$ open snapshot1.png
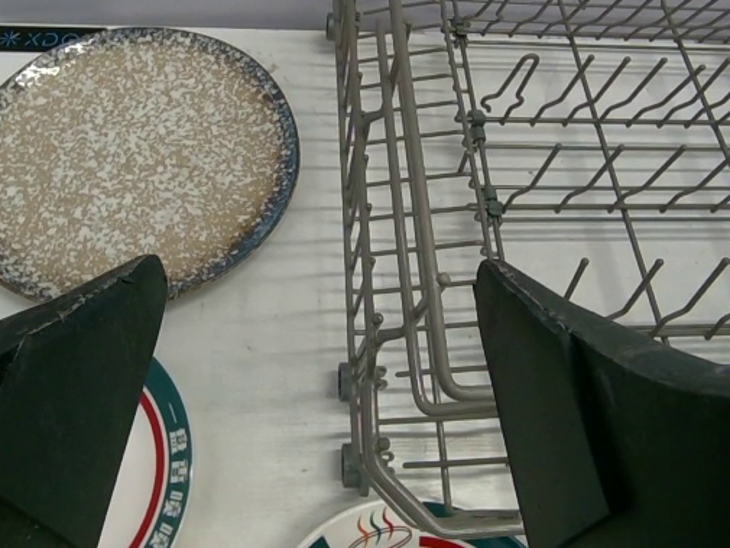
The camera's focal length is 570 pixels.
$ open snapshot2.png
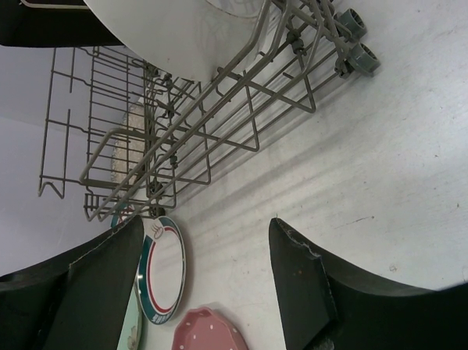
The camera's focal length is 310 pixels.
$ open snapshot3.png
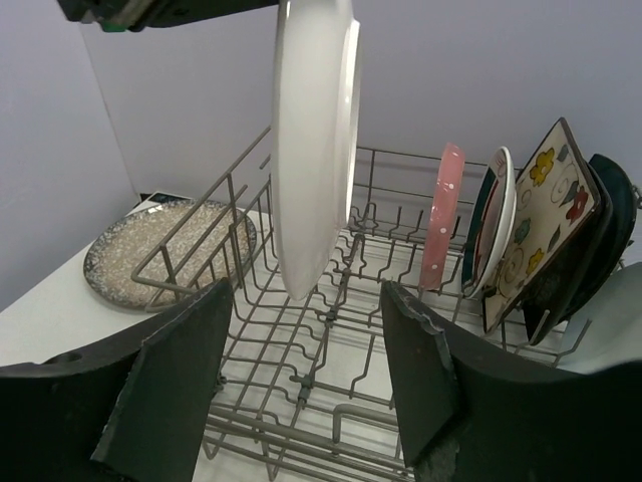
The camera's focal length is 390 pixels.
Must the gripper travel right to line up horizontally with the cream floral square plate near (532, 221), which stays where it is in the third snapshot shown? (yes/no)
Yes
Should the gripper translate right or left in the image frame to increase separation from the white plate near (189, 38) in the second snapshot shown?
Right
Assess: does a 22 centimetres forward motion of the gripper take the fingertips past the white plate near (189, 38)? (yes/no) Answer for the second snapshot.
Yes
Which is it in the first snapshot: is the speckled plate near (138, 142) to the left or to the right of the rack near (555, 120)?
Left
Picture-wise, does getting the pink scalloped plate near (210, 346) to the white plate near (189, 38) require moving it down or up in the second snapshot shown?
Up
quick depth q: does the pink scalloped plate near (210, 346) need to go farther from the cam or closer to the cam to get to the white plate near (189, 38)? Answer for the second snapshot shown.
Closer
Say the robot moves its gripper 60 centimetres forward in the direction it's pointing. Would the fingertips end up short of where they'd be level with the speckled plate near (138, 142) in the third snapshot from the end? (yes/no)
No
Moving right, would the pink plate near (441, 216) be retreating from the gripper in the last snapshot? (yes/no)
Yes
